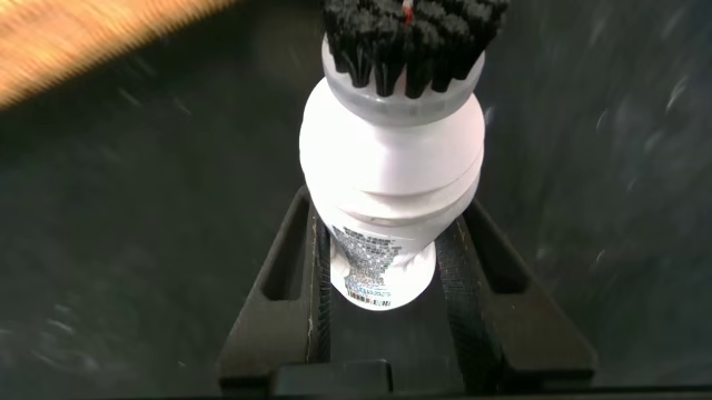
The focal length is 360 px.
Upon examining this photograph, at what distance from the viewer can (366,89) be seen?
0.208 feet

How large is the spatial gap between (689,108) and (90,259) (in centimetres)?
33.4

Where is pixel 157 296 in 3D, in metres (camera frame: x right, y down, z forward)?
(-0.106, 0.054, 0.198)

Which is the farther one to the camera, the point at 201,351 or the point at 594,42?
the point at 201,351

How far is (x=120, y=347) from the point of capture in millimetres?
202

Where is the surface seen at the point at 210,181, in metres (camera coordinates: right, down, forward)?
(-0.071, -0.009, 0.185)

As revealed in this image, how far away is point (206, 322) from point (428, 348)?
0.131 meters

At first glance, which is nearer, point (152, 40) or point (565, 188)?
point (152, 40)

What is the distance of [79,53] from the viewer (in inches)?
6.01

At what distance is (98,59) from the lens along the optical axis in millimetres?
165

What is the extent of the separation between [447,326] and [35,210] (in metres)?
0.233

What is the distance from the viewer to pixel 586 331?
223 mm

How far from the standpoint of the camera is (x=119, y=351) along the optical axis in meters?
0.203

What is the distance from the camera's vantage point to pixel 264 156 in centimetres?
18.4

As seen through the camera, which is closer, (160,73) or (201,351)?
(160,73)

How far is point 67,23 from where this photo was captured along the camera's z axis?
0.412 feet

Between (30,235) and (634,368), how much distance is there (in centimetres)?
36.6
